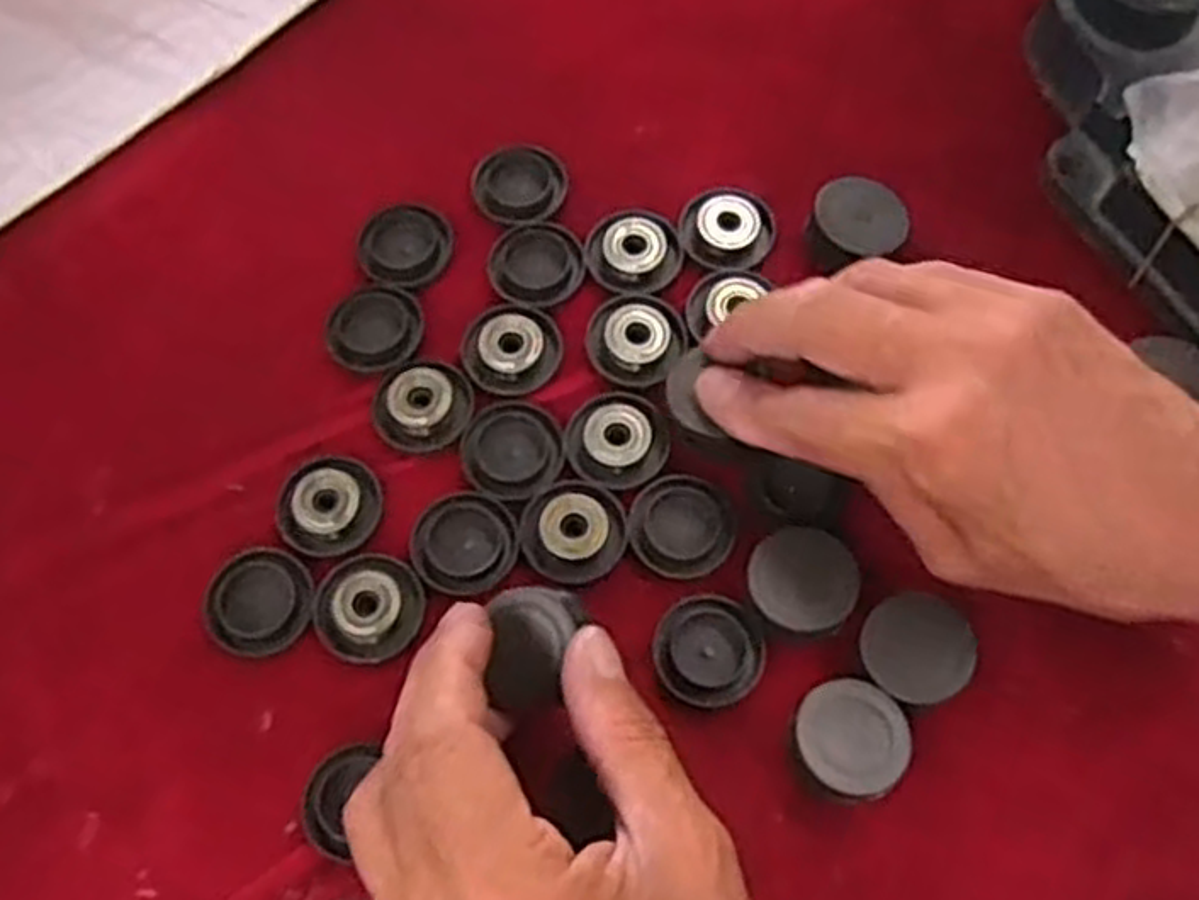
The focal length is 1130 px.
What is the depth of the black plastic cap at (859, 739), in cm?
32.4
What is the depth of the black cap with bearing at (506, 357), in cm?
37.9
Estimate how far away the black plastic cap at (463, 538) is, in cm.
35.3
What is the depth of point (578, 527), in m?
0.351
